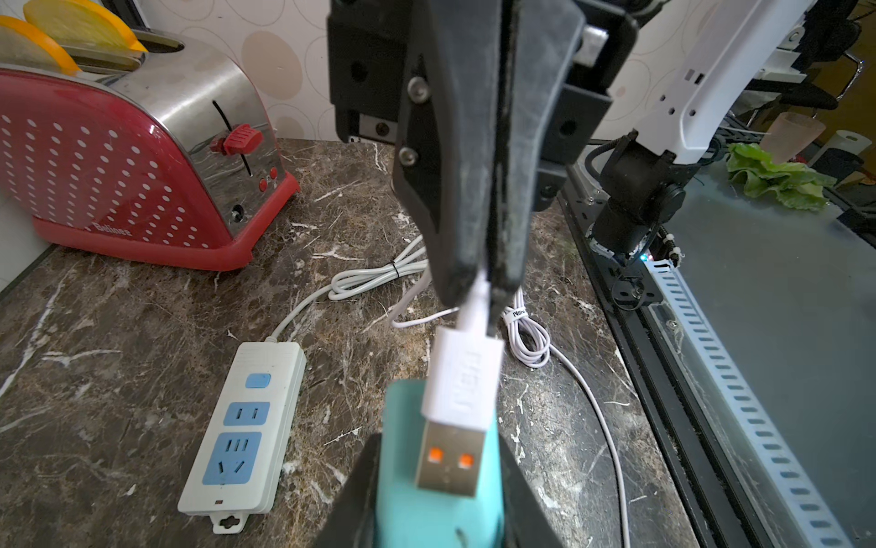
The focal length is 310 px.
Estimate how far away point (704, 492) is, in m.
0.272
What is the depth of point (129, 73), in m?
0.281
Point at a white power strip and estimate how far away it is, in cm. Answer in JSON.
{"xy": [229, 489], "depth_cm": 22.7}
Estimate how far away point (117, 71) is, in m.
0.284
